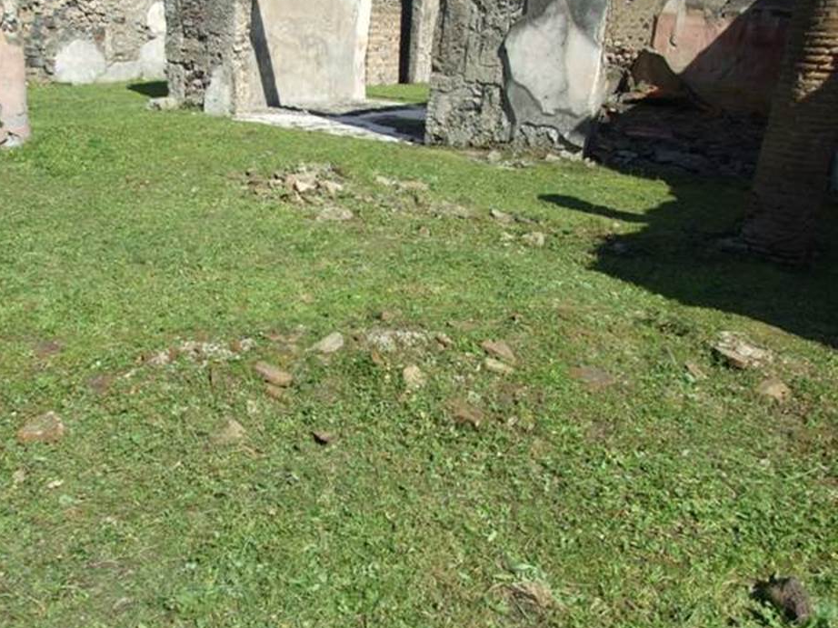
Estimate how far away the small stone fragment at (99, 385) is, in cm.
341.8
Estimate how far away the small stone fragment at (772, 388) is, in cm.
374.6
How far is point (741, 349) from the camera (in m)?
4.125
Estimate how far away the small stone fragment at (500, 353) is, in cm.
386.9
